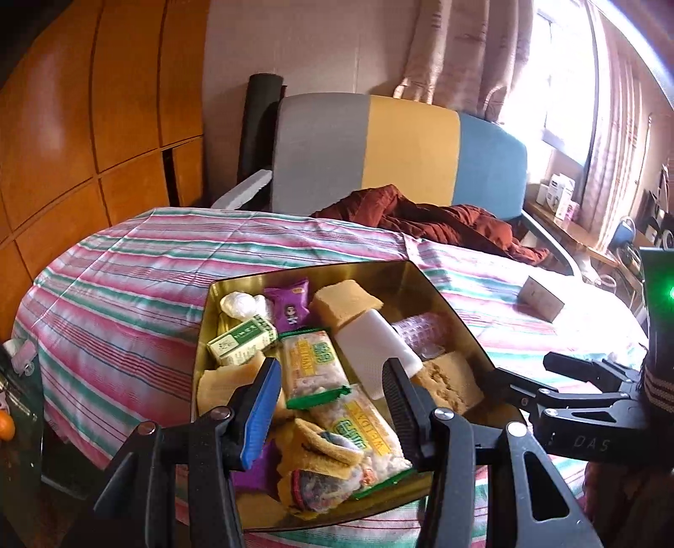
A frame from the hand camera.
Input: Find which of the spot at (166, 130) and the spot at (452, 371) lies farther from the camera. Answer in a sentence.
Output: Of the spot at (166, 130) and the spot at (452, 371), the one with the larger depth is the spot at (166, 130).
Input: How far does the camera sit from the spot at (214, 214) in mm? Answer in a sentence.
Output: The scene depth at the spot at (214, 214) is 575 millimetres.
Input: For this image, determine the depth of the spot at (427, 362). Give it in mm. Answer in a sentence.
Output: The spot at (427, 362) lies at roughly 238 millimetres from the camera.
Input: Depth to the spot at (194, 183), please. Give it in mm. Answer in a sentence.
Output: The spot at (194, 183) has a depth from the camera of 1119 millimetres.
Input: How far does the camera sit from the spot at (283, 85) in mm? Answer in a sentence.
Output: The distance between the lens and the spot at (283, 85) is 918 millimetres.
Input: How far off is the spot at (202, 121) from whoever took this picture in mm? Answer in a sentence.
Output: The distance between the lens and the spot at (202, 121) is 1054 millimetres.
